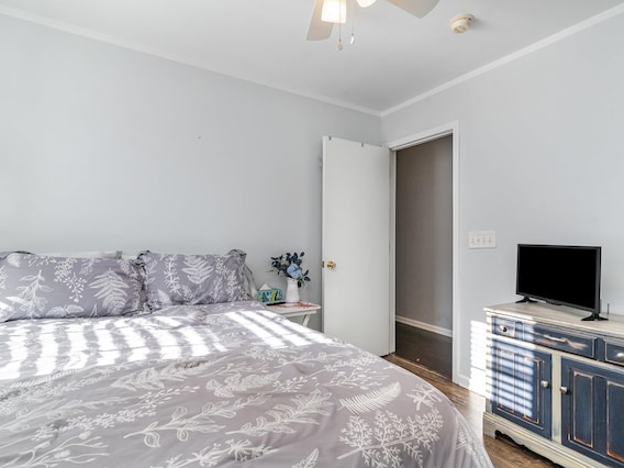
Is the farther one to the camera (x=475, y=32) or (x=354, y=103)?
(x=354, y=103)

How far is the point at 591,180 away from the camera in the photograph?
6.87 ft

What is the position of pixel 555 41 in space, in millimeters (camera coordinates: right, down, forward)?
(1630, -1290, 2271)

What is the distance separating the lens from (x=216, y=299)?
7.60ft

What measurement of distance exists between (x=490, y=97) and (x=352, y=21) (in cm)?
128

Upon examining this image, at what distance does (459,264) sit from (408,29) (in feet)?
5.98

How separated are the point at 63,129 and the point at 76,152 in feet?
0.52

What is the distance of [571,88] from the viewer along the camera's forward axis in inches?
86.3

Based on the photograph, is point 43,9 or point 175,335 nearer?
point 175,335

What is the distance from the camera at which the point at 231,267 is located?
2485 mm

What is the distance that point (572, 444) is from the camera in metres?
1.70

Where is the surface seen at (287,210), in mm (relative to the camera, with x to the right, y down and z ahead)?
(-222, -217, 3217)

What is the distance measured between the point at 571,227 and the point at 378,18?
5.95 ft

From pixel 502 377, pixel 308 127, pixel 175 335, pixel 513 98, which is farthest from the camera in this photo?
pixel 308 127

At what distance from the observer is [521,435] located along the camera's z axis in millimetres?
1924

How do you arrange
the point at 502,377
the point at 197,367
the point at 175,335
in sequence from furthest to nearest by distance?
the point at 502,377, the point at 175,335, the point at 197,367

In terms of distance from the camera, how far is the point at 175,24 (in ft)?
7.63

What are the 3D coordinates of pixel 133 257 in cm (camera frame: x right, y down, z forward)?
(-122, 16, 245)

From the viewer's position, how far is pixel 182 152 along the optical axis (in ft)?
9.02

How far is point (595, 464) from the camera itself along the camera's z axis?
161 cm

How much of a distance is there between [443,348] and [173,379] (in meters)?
3.39

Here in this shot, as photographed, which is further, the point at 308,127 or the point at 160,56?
the point at 308,127

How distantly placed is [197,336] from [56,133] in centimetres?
178
